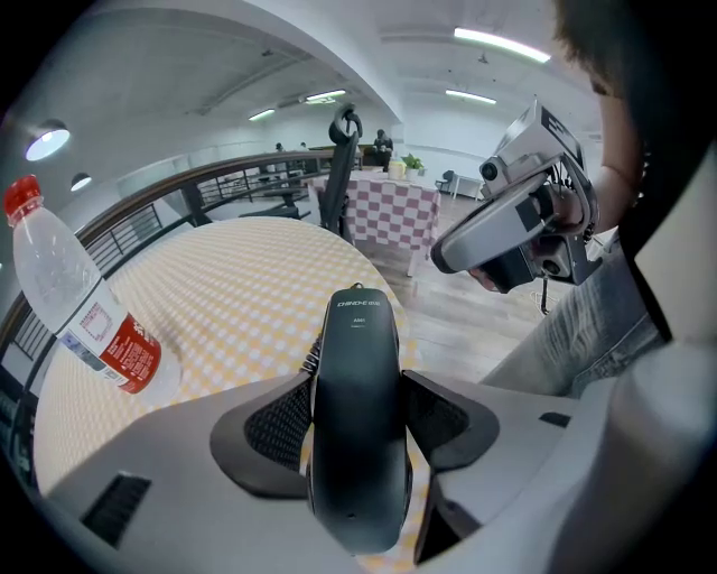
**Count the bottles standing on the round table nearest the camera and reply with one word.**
One

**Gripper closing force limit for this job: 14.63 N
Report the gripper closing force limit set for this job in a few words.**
14.63 N

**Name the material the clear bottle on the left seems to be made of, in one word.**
Plastic

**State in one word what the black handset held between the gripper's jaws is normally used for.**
Calling

**please estimate depth for the spot at column 429, row 321**
1.168 metres.

**distance camera the telephone handset at column 356, row 369**
0.098 metres.

